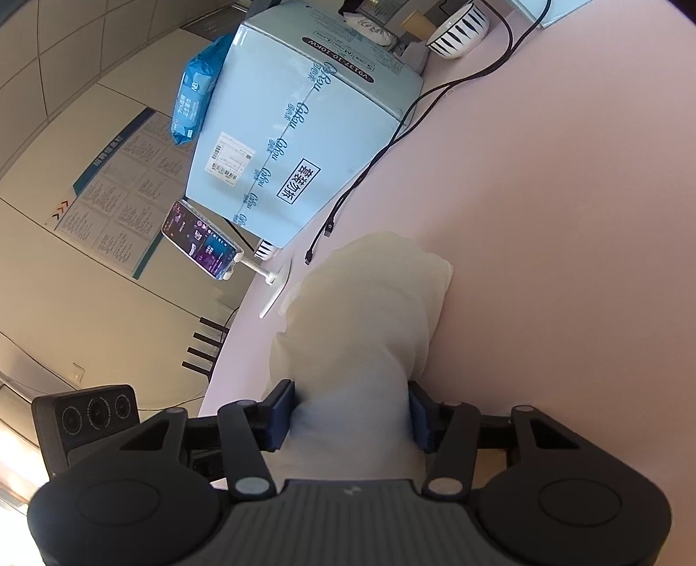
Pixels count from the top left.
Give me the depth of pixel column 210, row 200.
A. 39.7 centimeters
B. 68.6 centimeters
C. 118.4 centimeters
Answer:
B
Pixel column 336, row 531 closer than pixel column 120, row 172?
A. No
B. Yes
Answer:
B
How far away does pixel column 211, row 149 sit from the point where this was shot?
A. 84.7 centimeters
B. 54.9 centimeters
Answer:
B
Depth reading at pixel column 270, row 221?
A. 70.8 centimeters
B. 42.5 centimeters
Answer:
A
